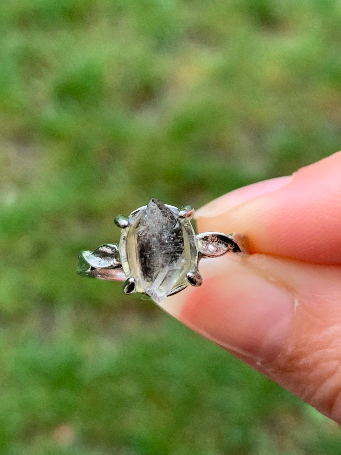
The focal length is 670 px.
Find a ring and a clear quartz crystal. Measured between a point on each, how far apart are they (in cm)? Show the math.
Ring: pixel (158, 251), depth ≈ 7.4 cm
Clear quartz crystal: pixel (157, 250), depth ≈ 7.4 cm
Gap in the image plane ≈ 0.0 cm
Depth gap = 7.4 - 7.4 = 0.0 cm
Total distance = sqrt(gap in the image plane^2 + depth gap^2) = sqrt(0.0^2 + 0.0^2) = 0.0 cm
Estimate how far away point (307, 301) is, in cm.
8.2
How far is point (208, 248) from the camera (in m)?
0.08
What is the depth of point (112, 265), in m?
0.08
